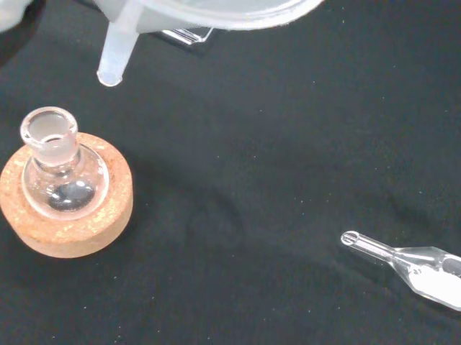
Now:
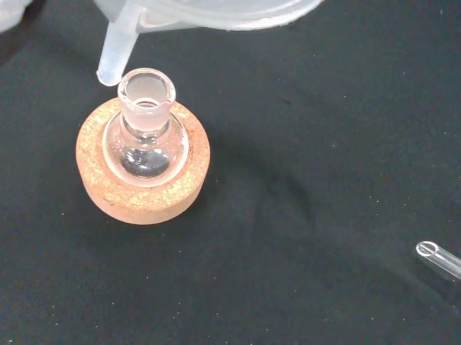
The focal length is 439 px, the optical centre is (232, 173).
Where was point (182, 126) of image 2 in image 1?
[99, 157]
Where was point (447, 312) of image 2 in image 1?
[378, 294]
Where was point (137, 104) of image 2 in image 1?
[46, 142]
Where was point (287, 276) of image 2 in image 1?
[222, 284]
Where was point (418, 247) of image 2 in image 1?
[342, 238]
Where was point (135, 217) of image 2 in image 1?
[65, 250]
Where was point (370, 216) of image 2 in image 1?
[296, 216]
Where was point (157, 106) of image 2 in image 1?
[62, 139]
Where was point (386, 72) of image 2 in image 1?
[296, 84]
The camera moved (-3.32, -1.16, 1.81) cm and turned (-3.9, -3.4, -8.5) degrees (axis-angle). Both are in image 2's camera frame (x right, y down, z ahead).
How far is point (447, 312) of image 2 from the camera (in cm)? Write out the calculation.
Match in image 1: (378, 294)
Lens distortion: small
Without the rotation = (378, 294) rotated by (3.9, 3.4, 8.5) degrees = (387, 287)
Parallax in x = 387 - 447 = -60 px
Pixels from centre = 387 - 232 = 155 px
Depth = (focal length · move right - pixels from centre · move ahead) / parallax = (439 · (-3.32) - 155 · 1.81) / (-60) = (-1457.48 - 280.55) / (-60) = -1738.03 / (-60) = 29.0 cm
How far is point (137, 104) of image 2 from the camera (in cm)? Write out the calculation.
Match in image 1: (46, 142)
Lens distortion: small
Without the rotation = (46, 142) rotated by (3.9, 3.4, 8.5) degrees = (83, 88)
Parallax in x = 83 - 137 = -54 px
Pixels from centre = 83 - 232 = -149 px
Depth = (focal length · move right - pixels from centre · move ahead) / parallax = (439 · (-3.32) - (-149) · 1.81) / (-54) = (-1457.48 - (-269.69)) / (-54) = -1187.79 / (-54) = 22.0 cm
